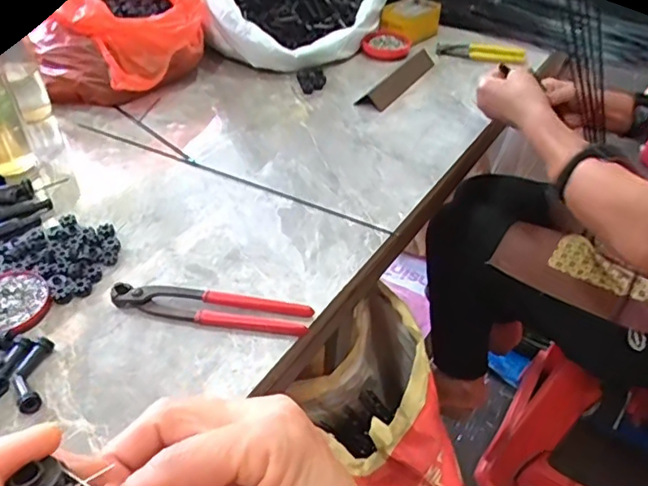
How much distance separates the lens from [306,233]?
65.4 centimetres

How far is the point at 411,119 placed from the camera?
0.861 meters

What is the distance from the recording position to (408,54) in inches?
40.38

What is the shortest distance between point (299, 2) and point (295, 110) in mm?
262

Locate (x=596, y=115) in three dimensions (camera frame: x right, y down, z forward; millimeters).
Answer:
(427, -199, 867)

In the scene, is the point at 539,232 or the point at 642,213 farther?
the point at 539,232

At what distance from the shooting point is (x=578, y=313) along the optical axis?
2.667 ft

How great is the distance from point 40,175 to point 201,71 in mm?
368

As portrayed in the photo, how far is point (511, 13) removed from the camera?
1.109 metres

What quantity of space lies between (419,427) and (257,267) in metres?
0.274

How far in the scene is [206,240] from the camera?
64.1 cm

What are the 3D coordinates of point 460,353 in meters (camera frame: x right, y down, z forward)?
(0.313, 0.252, 1.267)

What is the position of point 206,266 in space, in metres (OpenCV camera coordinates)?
(-0.130, 0.027, 0.610)

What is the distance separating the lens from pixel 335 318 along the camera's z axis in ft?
2.018

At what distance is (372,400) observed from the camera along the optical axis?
0.803m

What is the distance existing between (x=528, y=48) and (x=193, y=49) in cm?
60.8

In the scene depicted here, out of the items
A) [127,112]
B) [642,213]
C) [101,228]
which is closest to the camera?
[642,213]

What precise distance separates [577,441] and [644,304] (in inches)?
17.71

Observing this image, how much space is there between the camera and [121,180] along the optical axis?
0.723 meters

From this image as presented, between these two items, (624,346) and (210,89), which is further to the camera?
(210,89)

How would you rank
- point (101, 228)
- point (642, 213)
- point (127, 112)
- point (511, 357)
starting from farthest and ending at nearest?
point (511, 357), point (127, 112), point (101, 228), point (642, 213)

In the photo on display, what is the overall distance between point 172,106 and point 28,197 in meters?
0.291

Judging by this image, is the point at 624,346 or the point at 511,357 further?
the point at 511,357
